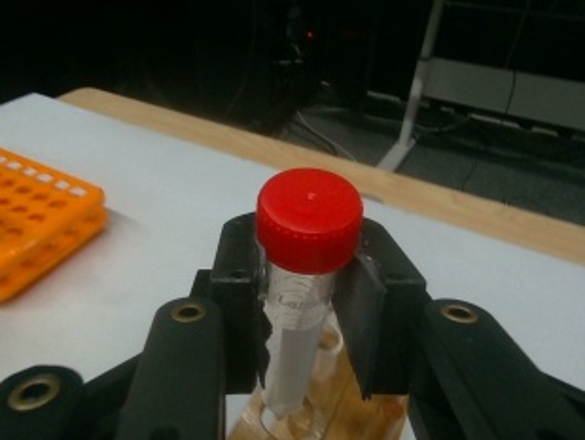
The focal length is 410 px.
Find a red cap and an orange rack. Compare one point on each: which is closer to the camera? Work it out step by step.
Red cap: pixel (307, 203), depth ≈ 8.1 cm
Orange rack: pixel (40, 213), depth ≈ 34.4 cm
Depths: 8.1 < 34.4
Answer: red cap
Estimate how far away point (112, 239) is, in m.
0.388
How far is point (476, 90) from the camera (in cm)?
152.1
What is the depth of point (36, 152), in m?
0.512
